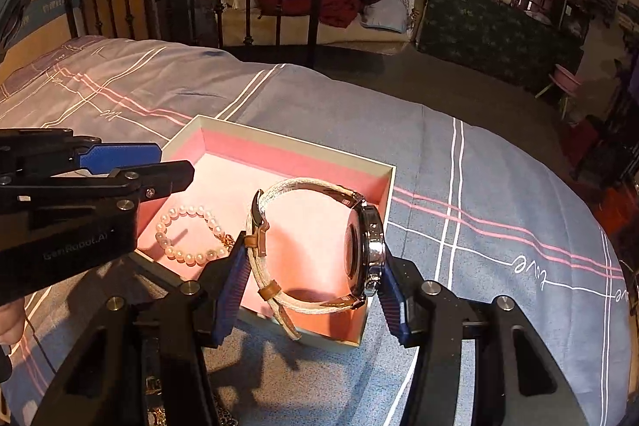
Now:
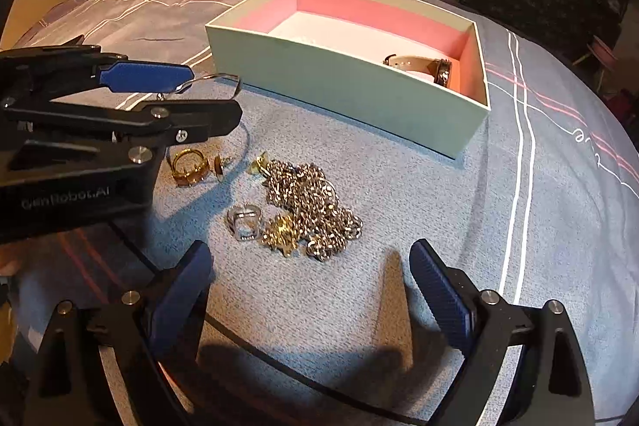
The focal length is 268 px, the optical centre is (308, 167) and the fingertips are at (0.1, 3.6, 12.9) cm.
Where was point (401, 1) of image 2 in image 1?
[310, 149]
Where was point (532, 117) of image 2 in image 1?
[458, 267]
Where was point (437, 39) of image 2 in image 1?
[351, 188]
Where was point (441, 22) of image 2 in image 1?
[355, 169]
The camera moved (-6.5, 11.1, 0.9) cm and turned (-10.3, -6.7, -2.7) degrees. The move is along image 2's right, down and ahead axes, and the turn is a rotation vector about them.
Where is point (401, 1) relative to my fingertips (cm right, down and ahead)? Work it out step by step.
Same point in image 1: (310, 149)
Lens distortion: too large to triangulate
Estimated depth ≈ 22.1 cm
Right of the camera ≈ 9.4 cm
Down from the camera ≈ -16.7 cm
Offset = (right, down, depth) - fingertips = (9.4, -16.7, 22.1) - (0.1, 3.6, 12.9) = (9.3, -20.3, 9.2) cm
If I closed now, would that point be between the fingertips? no
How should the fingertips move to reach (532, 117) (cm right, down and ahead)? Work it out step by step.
Same point in image 1: (458, 267)
Lens distortion: too large to triangulate
Estimated depth ≈ 19.3 cm
Right of the camera ≈ 22.4 cm
Down from the camera ≈ -4.9 cm
Offset = (right, down, depth) - fingertips = (22.4, -4.9, 19.3) - (0.1, 3.6, 12.9) = (22.3, -8.5, 6.4) cm
If I closed now, would that point be between the fingertips? no
